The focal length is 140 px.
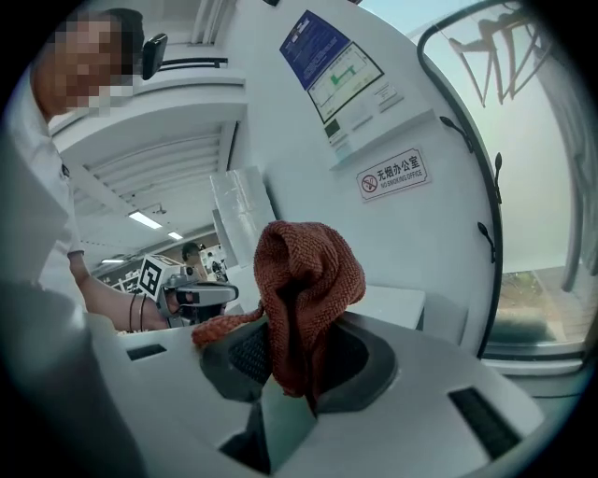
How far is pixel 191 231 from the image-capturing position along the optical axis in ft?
16.24

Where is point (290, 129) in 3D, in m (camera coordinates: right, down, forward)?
(-0.051, -0.621, 0.703)

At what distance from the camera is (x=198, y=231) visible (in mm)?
5074

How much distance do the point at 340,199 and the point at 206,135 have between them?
2027 millimetres

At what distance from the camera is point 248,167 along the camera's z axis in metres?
0.99

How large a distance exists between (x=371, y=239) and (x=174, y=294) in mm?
632

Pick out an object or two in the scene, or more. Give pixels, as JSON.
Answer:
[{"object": "rust-red cloth", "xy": [307, 279]}]

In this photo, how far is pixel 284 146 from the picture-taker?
79.3 centimetres

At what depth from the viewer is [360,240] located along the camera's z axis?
1.948 ft

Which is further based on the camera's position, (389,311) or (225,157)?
(225,157)

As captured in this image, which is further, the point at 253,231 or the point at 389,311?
the point at 253,231

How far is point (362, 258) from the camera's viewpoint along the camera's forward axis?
60.9 cm

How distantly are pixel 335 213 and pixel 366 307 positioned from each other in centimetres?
43.2

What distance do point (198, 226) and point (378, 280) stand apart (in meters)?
6.23

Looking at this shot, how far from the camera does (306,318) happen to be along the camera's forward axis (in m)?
0.08

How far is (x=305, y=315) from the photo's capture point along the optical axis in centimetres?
7.7

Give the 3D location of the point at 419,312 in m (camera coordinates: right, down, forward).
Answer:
(0.372, 0.235, 0.330)

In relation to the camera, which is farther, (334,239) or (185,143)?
(185,143)
